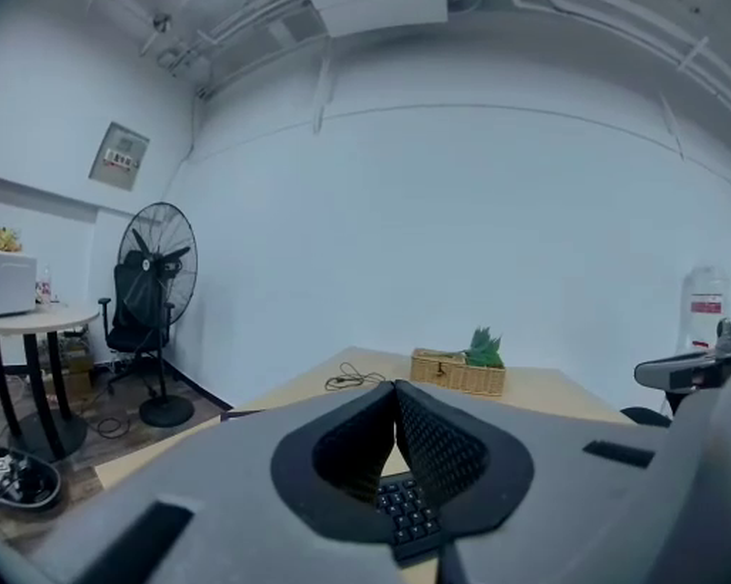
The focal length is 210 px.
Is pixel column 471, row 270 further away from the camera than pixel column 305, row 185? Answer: Nope.
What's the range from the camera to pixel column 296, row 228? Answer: ~119.2 centimetres.
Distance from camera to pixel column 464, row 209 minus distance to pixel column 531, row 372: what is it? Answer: ~16.1 centimetres.
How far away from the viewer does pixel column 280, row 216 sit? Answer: ~123.3 centimetres.
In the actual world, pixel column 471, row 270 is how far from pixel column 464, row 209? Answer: ~29.2 centimetres.
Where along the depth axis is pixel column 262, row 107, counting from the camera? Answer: ~136.6 centimetres.
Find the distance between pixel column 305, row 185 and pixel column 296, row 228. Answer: ~26.8 centimetres.
